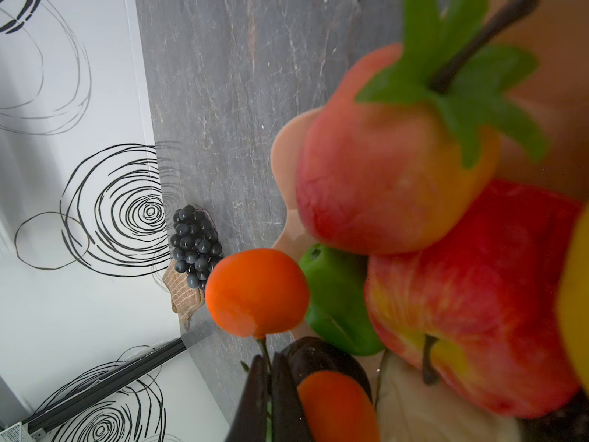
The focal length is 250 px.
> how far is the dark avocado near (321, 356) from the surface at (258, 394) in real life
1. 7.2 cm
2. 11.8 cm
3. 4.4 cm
1.
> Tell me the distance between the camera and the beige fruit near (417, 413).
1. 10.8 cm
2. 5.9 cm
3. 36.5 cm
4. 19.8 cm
1.
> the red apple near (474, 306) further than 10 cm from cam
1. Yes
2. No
2.
